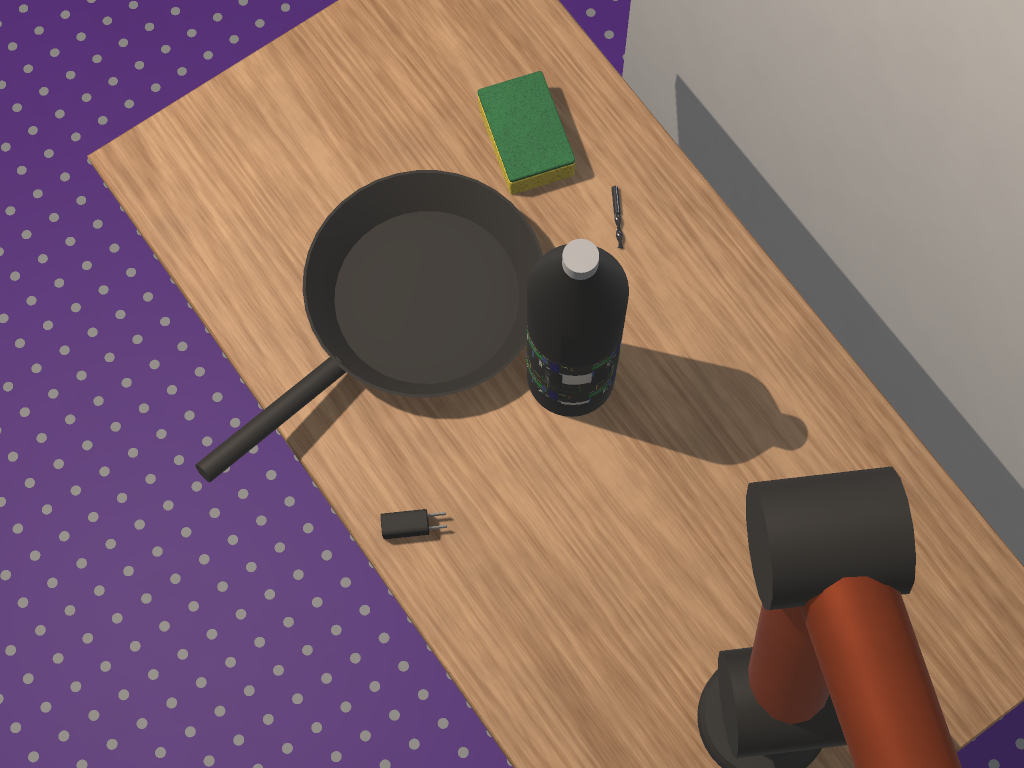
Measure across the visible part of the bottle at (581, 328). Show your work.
Physical size ≈ 8.5 cm
Edges: (527, 328), (623, 328)
Size in pixels = 623 − 527 = 96 px
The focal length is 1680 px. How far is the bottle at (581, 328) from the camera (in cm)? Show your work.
Distance = focal length × physical size / size in pixels = 1680 × 8.5 / 96 = 148.8 cm
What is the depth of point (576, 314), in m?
1.413
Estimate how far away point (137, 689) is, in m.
2.441
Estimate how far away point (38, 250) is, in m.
2.654
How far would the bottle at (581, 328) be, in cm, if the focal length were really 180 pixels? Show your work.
Distance = focal length × physical size / size in pixels = 180 × 8.5 / 96 = 15.9 cm
